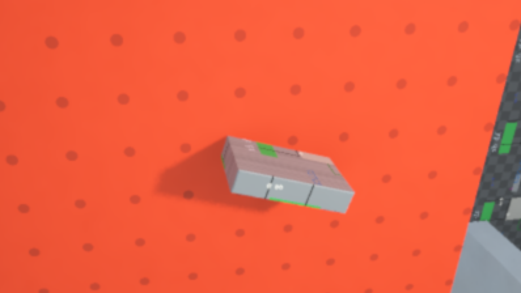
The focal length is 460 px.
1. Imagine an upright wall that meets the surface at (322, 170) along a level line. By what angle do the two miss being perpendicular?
~90 degrees
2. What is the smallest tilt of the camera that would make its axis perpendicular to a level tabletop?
~28 degrees
